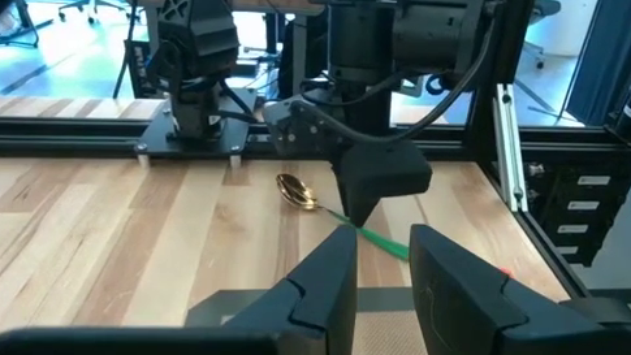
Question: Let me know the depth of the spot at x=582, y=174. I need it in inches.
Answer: 21.7

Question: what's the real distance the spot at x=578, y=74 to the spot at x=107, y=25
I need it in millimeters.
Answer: 4247

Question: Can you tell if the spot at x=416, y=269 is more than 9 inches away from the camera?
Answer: no

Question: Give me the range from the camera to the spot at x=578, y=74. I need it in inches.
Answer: 103.1

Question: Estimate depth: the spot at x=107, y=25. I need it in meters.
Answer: 4.334

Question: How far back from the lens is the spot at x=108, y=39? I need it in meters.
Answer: 3.985

